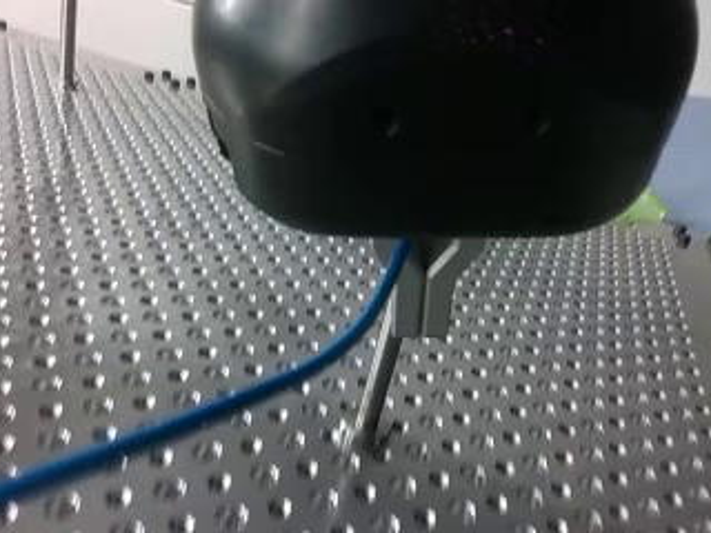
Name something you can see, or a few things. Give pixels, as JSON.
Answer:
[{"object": "blue cable", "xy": [227, 405]}]

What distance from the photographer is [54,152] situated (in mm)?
435

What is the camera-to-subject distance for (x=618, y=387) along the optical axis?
30.8 centimetres

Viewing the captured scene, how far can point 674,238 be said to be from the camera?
1.902ft

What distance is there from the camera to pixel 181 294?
0.988 ft

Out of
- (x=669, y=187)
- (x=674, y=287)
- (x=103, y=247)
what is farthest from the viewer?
(x=669, y=187)

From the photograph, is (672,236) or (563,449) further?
(672,236)

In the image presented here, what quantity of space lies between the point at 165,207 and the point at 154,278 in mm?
90

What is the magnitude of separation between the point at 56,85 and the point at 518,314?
446 millimetres

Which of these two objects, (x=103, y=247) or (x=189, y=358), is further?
(x=103, y=247)

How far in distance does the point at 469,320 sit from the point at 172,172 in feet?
0.74

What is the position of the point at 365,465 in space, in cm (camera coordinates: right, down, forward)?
(0.3, 6.6, 22.1)

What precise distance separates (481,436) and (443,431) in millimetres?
15

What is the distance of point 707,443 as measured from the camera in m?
0.28

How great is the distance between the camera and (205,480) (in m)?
0.20

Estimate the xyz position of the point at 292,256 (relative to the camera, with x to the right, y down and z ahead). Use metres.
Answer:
(-0.034, -0.005, 0.366)

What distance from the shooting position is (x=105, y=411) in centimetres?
22.2

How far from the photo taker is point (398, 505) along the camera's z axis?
20.7 centimetres
